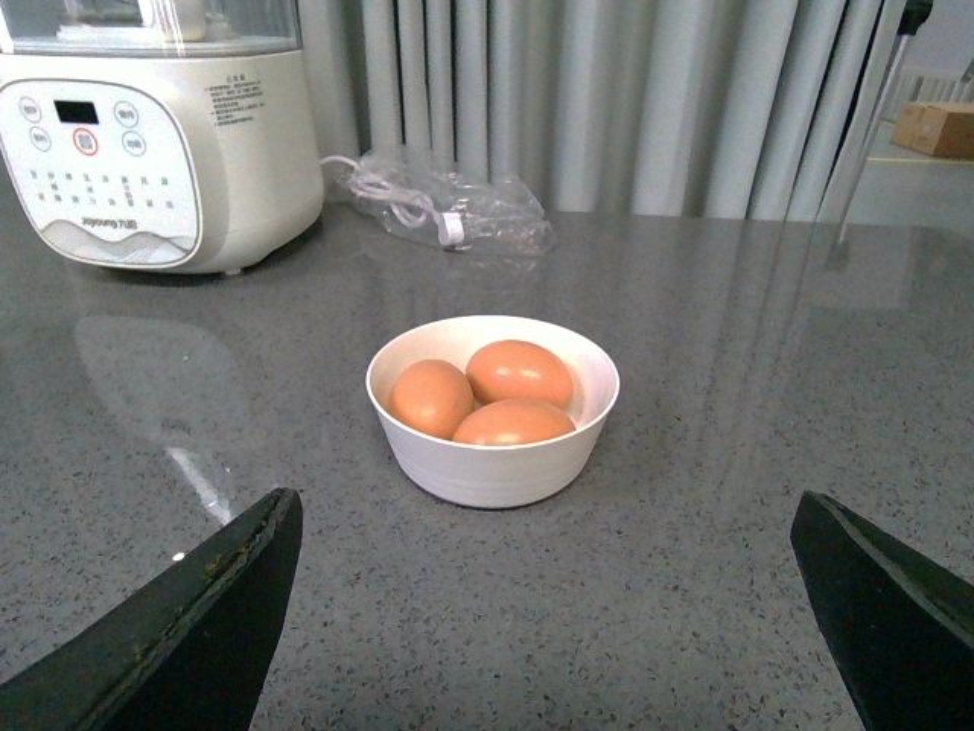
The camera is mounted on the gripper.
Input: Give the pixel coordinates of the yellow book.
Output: I don't see the yellow book anywhere in the frame.
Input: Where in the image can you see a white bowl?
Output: x=495, y=459
